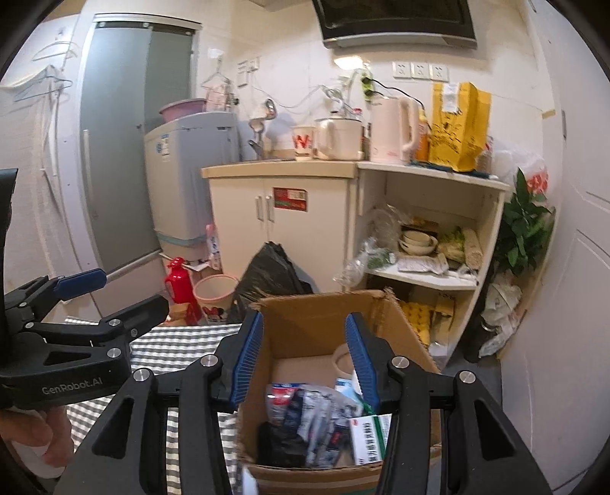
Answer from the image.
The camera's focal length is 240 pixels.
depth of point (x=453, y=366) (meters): 0.84
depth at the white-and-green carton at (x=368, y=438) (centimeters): 20
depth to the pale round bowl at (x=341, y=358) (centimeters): 42
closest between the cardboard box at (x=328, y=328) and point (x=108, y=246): cardboard box at (x=328, y=328)
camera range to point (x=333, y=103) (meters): 0.98
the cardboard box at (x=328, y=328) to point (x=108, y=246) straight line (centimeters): 143
